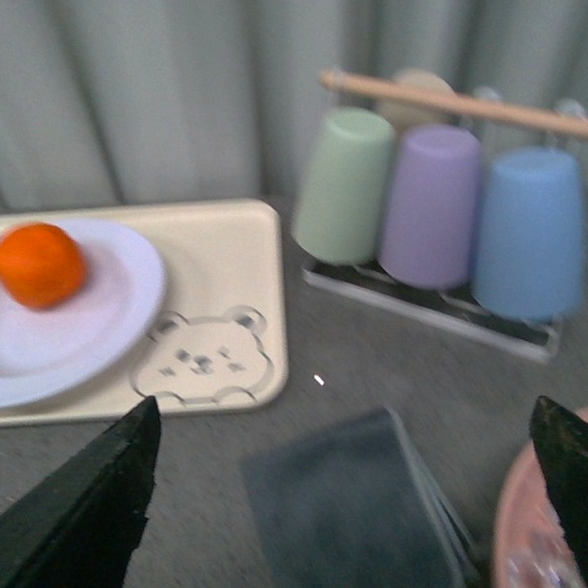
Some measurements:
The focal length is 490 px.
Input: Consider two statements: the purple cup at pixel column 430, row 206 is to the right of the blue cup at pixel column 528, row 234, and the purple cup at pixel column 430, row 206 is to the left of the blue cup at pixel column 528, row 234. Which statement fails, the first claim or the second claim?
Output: The first claim.
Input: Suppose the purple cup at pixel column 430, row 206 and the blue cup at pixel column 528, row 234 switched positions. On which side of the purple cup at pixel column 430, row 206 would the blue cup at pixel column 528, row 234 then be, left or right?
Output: Left.
